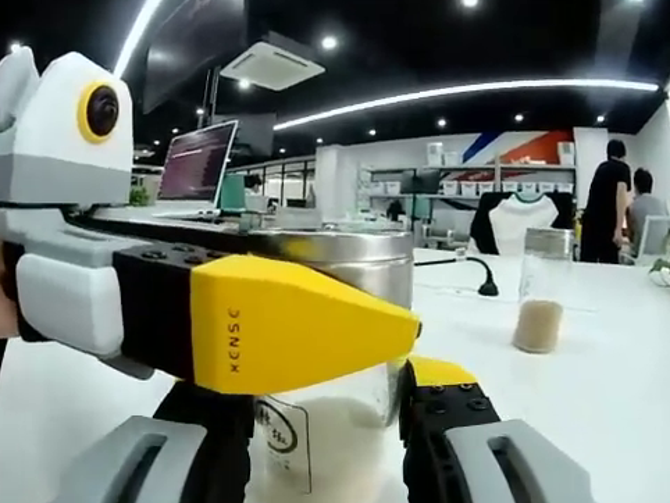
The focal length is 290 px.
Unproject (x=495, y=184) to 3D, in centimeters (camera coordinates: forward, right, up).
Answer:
(424.3, 266.4, 106.1)

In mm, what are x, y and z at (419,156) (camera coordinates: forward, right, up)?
(5088, 1572, 1744)

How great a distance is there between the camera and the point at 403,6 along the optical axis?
81.23 inches

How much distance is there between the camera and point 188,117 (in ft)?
14.245

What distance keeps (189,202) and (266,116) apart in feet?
5.025

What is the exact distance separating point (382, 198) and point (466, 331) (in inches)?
202.38

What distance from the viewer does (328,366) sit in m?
0.058

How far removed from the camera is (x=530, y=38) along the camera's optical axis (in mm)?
2074

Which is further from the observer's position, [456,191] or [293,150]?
[293,150]

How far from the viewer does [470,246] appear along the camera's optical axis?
3.753 feet

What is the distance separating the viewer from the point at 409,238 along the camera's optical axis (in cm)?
7.9

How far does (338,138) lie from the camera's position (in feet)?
17.384

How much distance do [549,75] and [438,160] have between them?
2.592 m

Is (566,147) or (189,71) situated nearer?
(189,71)

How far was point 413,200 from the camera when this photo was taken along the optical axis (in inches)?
148.02

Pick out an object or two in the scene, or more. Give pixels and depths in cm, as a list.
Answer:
- bottle (325,413): 7.6 cm

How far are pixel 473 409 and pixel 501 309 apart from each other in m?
0.366
